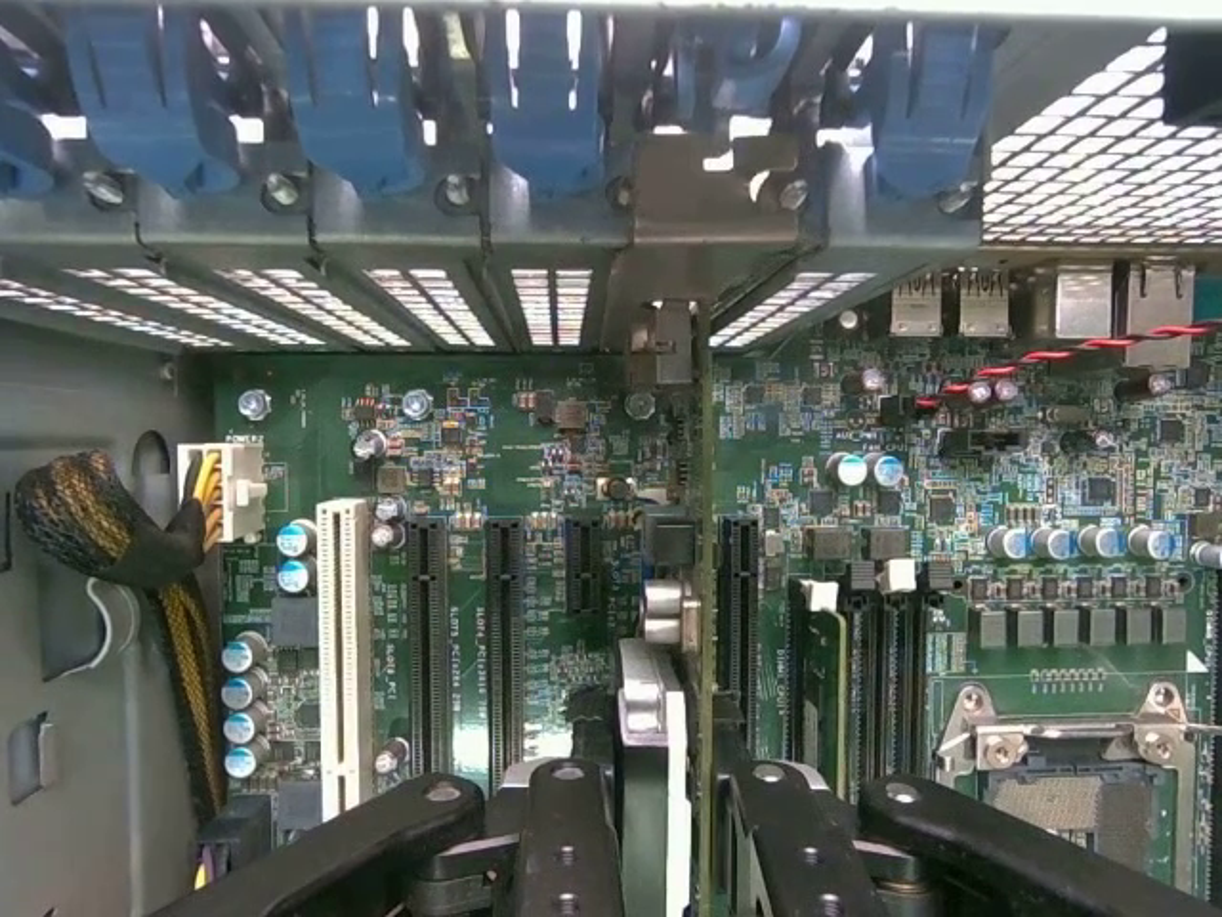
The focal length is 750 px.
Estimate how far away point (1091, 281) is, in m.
0.178
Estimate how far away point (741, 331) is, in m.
0.164
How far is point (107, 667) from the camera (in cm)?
16.0
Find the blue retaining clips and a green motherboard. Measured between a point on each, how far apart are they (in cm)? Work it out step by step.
Blue retaining clips: pixel (556, 98), depth ≈ 7.6 cm
Green motherboard: pixel (537, 575), depth ≈ 20.0 cm
Offset across the image ≈ 6.8 cm
Depth offset = 20.0 − 7.6 = 12.4 cm
Total distance = √(offset across the image² + depth offset²) = √(6.8² + 12.4²) = 14.1 cm
